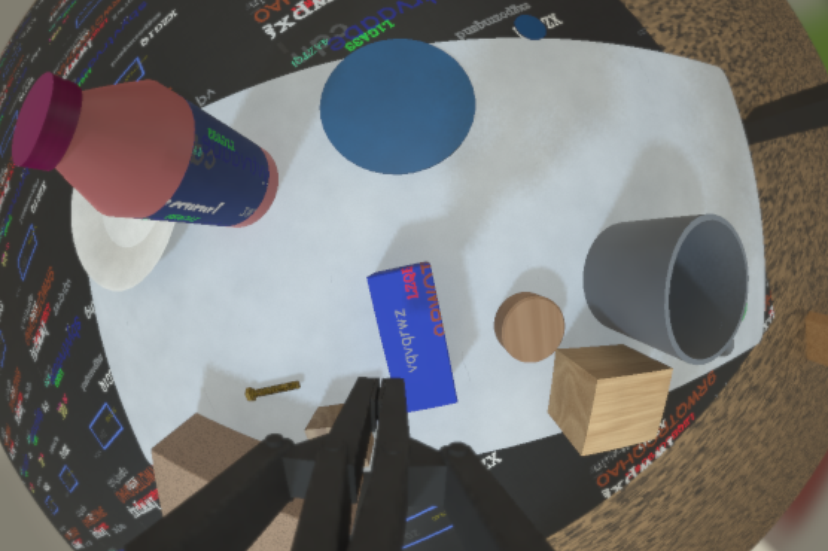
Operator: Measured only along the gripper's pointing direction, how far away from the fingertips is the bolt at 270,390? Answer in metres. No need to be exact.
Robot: Estimated 0.07 m.
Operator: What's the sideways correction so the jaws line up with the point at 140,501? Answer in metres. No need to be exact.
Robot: My estimate is 0.30 m to the left.
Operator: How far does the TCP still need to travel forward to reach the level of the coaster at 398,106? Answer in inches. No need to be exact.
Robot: 3 in from the fingertips.
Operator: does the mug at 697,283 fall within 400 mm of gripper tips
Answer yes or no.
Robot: yes
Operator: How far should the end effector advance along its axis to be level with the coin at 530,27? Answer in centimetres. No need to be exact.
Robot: Estimated 7 cm.
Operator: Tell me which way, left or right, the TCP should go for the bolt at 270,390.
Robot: Should be left.
